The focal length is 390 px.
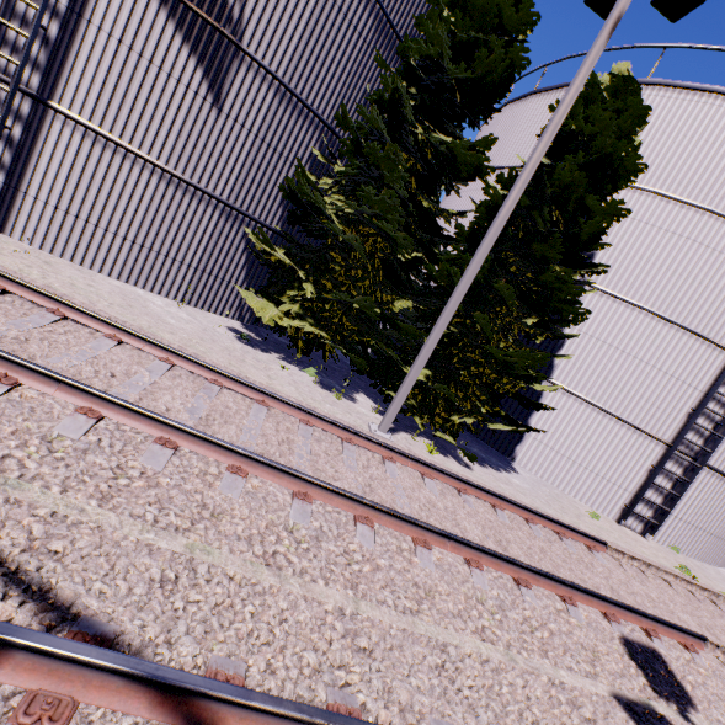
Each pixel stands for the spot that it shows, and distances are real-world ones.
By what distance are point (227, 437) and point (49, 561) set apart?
7.88 ft

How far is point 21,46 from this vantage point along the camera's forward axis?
292 inches

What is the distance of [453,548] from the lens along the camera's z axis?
495 cm

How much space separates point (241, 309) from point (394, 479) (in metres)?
7.35

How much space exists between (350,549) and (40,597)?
2605mm

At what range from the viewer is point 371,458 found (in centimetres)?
653

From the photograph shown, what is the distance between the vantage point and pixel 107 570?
8.73 feet

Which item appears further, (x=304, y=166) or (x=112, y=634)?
(x=304, y=166)

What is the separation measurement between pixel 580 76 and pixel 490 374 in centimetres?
630

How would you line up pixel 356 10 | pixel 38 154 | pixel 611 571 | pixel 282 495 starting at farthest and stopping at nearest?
pixel 356 10 > pixel 38 154 > pixel 611 571 > pixel 282 495

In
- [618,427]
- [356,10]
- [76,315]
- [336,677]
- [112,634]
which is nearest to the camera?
[112,634]

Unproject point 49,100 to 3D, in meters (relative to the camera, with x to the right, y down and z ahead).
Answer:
(-6.18, -5.19, 7.78)

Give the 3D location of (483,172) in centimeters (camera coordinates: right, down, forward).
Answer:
(318, -500, 1028)

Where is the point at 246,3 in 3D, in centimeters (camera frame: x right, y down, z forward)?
(-247, -767, 831)

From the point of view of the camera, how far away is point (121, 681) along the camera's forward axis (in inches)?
78.1

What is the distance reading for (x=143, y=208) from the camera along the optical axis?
352 inches

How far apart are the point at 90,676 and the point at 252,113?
10453 mm

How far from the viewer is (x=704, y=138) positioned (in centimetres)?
1091

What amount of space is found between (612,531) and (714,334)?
6249 mm

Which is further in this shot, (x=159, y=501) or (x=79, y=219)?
(x=79, y=219)

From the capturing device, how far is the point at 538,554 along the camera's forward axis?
6348 millimetres

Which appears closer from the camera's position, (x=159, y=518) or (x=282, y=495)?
(x=159, y=518)

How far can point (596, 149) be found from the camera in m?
9.48
